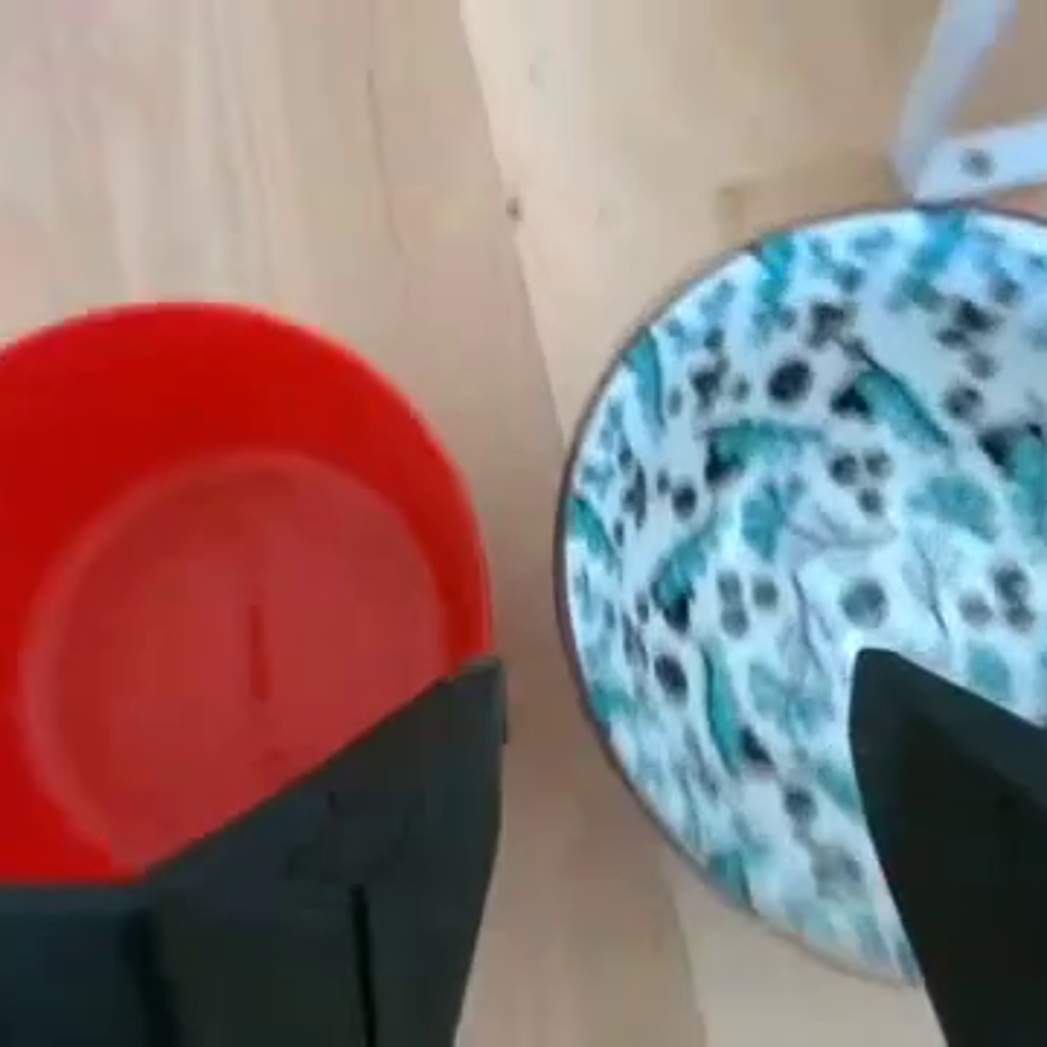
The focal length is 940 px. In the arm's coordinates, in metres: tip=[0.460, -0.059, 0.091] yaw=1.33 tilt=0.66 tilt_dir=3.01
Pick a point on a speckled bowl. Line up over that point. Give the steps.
Speckled bowl: at (940, 452)
Spot straight below the gripper: (666, 743)
Gap right in the picture ~ 0.053 m
Gap up in the picture ~ 0.052 m
Picture right, in the arm's axes = (cos(yaw), sin(yaw)) = (cos(1.33), sin(1.33)) = (0.238, 0.971)
Picture up, in the arm's axes = (-sin(yaw), cos(yaw)) = (-0.971, 0.238)
Move = gap right * picture right + gap up * picture up = 0.053 * (0.238, 0.971) + 0.052 * (-0.971, 0.238) = (-0.038, 0.064) m
New position = tip + move = (0.460, -0.059) + (-0.038, 0.064) = (0.422, 0.005) m
Distance to move = sqrt((-0.038)**2 + 0.064**2) = 0.074 m
Lined up before moving (within 0.02 m)? 0.074 >= 0.02, so no
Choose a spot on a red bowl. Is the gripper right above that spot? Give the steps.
Red bowl: at (152, 577)
Spot straight below the gripper: (666, 743)
Gap right in the picture ~ -0.108 m
Gap up in the picture ~ 0.034 m
Picture right, in the arm's axes = (cos(yaw), sin(yaw)) = (cos(1.33), sin(1.33)) = (0.238, 0.971)
Picture up, in the arm's axes = (-sin(yaw), cos(yaw)) = (-0.971, 0.238)
Move = gap right * picture right + gap up * picture up = -0.108 * (0.238, 0.971) + 0.034 * (-0.971, 0.238) = (-0.059, -0.097) m
New position = tip + move = (0.460, -0.059) + (-0.059, -0.097) = (0.401, -0.156) m
Distance to move = sqrt((-0.059)**2 + (-0.097)**2) = 0.114 m
Lined up (within 0.02 m)? 0.114 >= 0.02, so no
